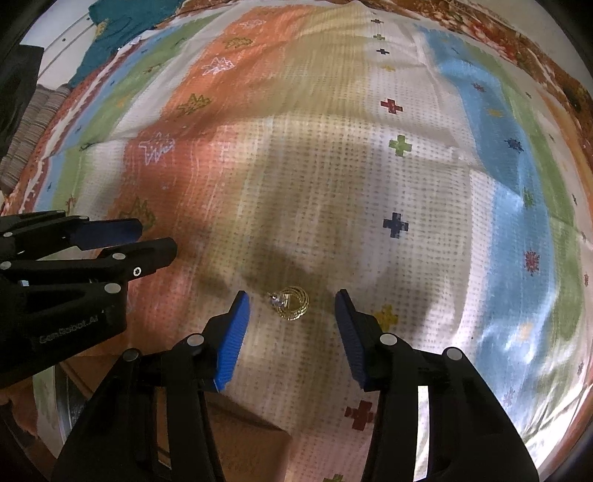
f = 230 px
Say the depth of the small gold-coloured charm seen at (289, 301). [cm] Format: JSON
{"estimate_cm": 12.6}

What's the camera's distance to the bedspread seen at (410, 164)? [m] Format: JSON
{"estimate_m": 0.133}

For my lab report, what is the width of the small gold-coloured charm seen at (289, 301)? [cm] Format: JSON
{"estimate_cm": 2.0}

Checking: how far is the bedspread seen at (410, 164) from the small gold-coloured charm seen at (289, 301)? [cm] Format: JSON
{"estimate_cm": 11.8}

